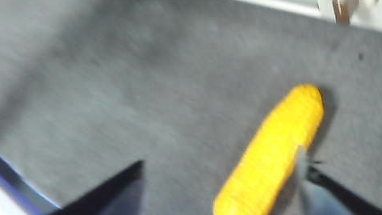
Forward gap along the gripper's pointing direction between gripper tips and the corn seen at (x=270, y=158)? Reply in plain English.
Ignoring sideways offset, the corn seen at (x=270, y=158) is ahead of the fingertips along the gripper's axis by 13.2 cm.

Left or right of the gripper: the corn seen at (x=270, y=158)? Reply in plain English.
To reach the corn seen at (x=270, y=158), the hand has to go right.

